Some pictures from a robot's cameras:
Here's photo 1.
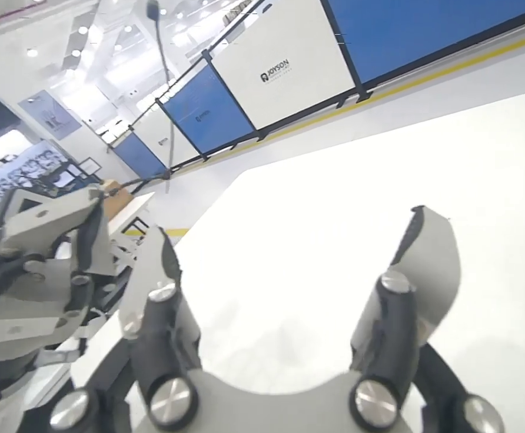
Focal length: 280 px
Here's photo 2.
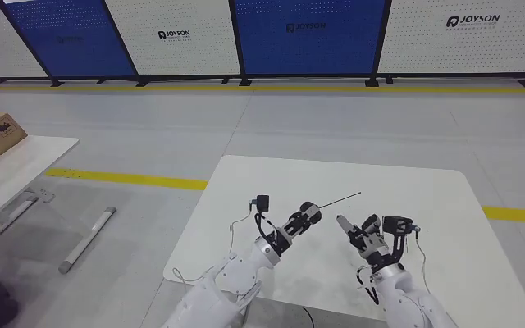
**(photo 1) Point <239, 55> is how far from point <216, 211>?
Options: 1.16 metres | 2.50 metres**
2.50 metres

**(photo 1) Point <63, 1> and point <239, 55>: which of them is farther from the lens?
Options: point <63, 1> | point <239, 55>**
point <63, 1>

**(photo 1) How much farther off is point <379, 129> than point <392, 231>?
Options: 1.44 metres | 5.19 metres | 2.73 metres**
1.44 metres

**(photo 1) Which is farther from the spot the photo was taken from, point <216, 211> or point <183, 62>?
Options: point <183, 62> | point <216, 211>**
point <183, 62>

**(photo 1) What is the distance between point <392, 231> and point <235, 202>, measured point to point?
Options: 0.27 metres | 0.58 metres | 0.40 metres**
0.40 metres

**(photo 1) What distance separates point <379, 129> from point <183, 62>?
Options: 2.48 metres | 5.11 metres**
5.11 metres

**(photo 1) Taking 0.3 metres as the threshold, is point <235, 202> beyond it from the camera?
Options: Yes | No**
Yes

